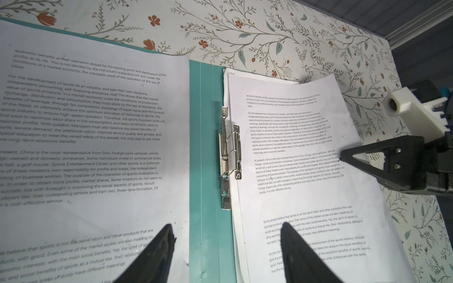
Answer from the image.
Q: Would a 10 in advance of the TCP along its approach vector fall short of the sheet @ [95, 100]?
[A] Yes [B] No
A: B
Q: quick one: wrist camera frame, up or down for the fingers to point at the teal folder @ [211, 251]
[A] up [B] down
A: B
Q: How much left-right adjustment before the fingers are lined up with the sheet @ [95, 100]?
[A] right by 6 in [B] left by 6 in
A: B
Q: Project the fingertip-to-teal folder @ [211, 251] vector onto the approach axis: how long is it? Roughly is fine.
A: 2 in
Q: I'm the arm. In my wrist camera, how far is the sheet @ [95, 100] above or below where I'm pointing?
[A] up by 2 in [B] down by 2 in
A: A
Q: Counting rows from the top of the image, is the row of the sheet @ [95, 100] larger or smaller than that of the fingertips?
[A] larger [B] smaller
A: B
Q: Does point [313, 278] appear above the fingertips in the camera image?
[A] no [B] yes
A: A
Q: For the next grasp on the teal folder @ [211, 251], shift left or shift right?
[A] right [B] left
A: B
